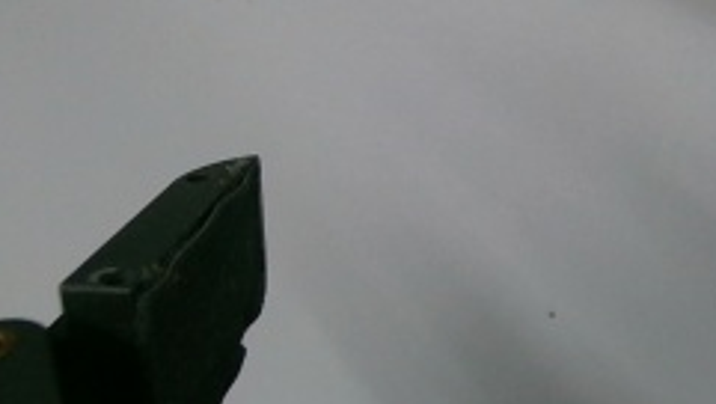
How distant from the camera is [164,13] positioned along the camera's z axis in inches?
10.88

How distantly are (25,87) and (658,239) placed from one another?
0.250 metres

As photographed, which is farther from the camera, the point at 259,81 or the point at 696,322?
the point at 259,81

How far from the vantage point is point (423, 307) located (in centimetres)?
17.8

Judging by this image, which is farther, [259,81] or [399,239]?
[259,81]

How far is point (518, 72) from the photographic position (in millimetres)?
204

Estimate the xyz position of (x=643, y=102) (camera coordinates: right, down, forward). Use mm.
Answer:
(86, -30, 185)

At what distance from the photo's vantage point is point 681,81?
0.603 feet

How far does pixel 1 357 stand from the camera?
6.7 centimetres

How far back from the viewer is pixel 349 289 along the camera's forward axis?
0.188 metres

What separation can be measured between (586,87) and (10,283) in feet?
0.649

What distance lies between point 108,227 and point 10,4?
15.4 centimetres

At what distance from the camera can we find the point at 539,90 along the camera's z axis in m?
0.199

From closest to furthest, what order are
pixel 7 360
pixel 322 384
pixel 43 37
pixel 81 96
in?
pixel 7 360
pixel 322 384
pixel 81 96
pixel 43 37

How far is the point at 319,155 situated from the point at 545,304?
0.289 feet

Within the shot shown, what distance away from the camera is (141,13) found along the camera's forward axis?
0.922ft

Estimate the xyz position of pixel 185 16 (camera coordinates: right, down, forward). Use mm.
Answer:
(-70, -77, 271)

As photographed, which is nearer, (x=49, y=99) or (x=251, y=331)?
(x=251, y=331)

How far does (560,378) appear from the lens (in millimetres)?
158

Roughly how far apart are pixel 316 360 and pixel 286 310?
18mm

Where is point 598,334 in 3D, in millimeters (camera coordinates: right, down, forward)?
(61, 33, 159)

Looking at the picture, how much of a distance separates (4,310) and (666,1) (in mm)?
238

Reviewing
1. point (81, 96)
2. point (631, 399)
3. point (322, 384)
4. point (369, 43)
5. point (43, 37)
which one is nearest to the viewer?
point (631, 399)
